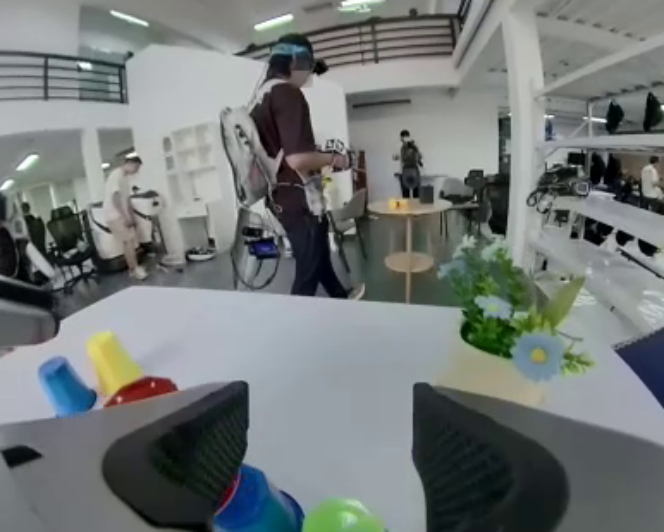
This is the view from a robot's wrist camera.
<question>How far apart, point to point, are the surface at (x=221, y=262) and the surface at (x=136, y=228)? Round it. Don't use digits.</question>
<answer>one hundred ninety-nine centimetres</answer>
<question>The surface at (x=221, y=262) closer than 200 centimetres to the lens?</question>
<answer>no</answer>
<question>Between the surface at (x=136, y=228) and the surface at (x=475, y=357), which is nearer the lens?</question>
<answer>the surface at (x=475, y=357)</answer>
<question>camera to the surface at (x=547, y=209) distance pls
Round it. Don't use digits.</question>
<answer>one hundred sixty-four centimetres</answer>
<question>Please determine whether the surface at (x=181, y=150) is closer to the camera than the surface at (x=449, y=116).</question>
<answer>yes</answer>
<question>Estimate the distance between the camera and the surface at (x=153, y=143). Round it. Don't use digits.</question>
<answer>three hundred fifty-three centimetres</answer>
